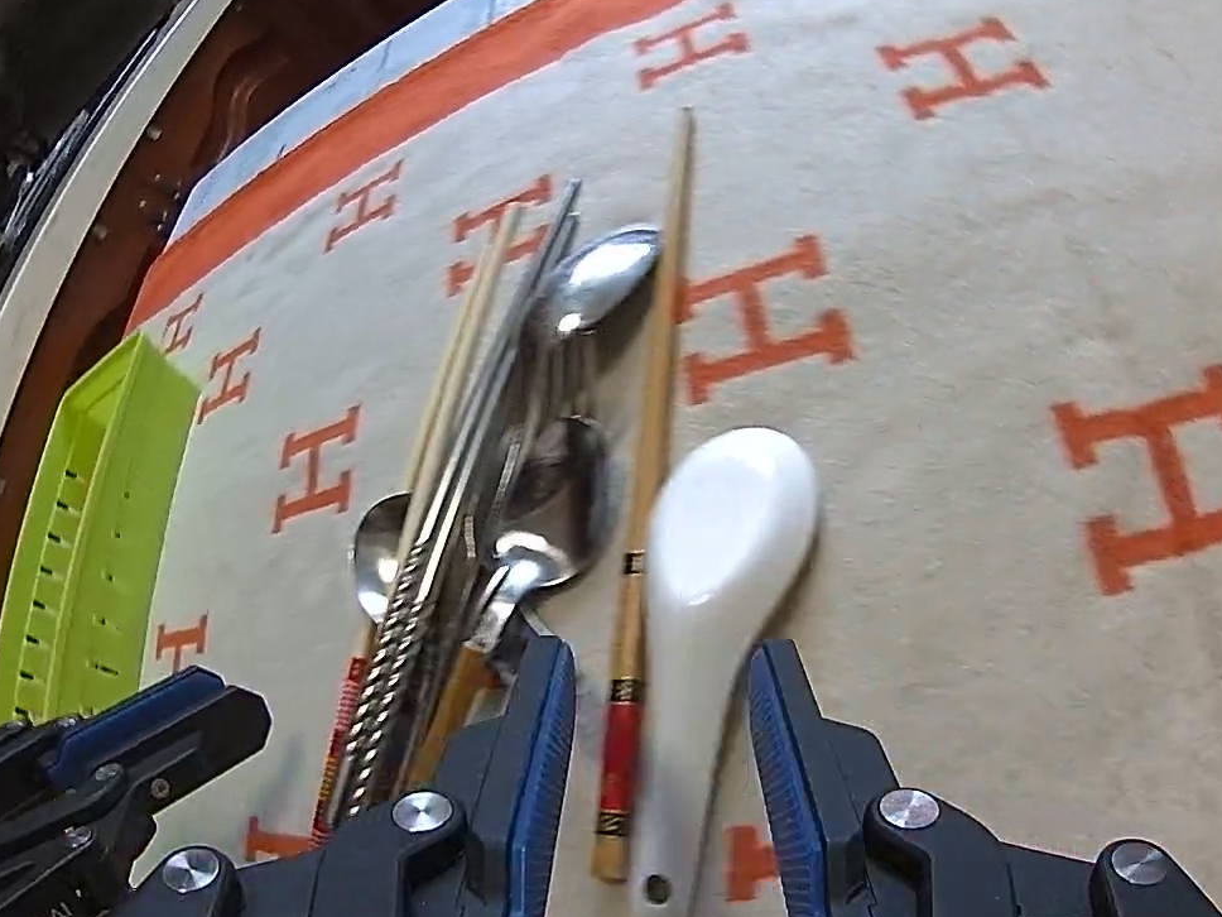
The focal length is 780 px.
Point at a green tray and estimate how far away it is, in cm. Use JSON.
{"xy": [85, 569], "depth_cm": 27.1}
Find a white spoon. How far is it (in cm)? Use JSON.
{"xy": [736, 512], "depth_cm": 16.8}
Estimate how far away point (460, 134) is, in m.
0.327
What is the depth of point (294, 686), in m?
0.233
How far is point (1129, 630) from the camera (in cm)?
13.1
